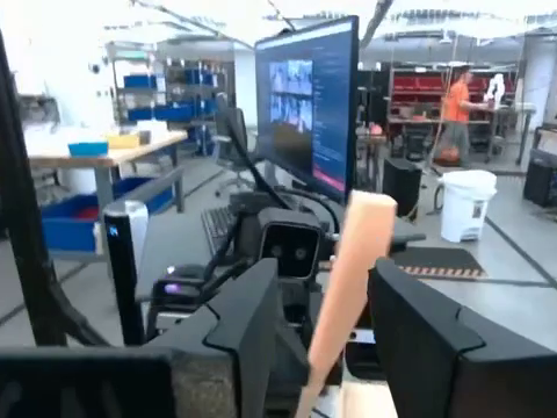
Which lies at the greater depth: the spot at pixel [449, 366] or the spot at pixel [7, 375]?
The spot at pixel [449, 366]
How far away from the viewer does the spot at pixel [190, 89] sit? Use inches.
202.9 inches
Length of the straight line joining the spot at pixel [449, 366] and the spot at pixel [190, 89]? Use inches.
216.4 inches
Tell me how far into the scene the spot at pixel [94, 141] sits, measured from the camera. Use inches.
80.7 inches
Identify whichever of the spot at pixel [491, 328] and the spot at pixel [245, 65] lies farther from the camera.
The spot at pixel [245, 65]
